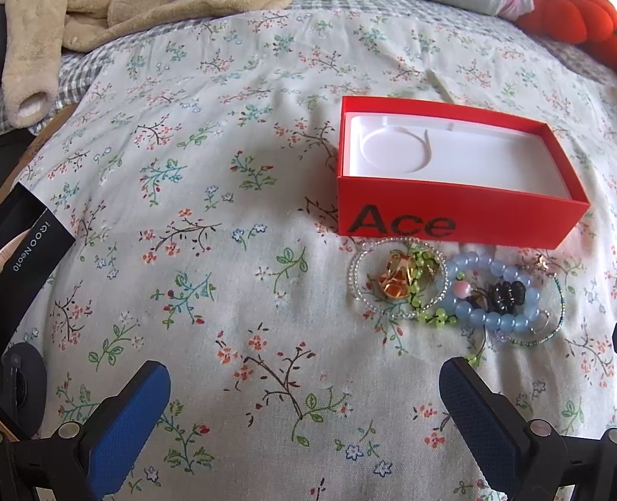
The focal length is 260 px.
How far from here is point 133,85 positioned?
0.416 m

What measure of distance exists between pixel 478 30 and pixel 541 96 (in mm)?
174

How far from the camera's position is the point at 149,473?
0.124m

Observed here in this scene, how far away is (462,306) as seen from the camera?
7.07 inches

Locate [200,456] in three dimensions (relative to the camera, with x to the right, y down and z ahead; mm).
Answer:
(-57, 109, 133)

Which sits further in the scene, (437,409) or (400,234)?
(400,234)

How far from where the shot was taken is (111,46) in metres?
0.473

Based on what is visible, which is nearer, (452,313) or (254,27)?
(452,313)

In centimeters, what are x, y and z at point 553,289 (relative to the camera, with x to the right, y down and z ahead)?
(17.9, 2.6, 17.5)

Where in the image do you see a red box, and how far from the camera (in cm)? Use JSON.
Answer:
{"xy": [455, 220], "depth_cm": 18.9}

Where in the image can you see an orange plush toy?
(583,15)

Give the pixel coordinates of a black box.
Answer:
(13, 268)

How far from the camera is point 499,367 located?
157mm

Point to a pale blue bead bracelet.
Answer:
(487, 311)

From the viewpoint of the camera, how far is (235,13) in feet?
1.278

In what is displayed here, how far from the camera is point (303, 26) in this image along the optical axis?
1.276 feet

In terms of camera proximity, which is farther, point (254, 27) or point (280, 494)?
point (254, 27)

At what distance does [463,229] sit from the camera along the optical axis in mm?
195

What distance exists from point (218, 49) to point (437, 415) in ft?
1.746

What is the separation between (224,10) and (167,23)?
160 millimetres

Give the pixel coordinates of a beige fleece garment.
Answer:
(90, 19)

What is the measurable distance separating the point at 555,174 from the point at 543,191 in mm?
26
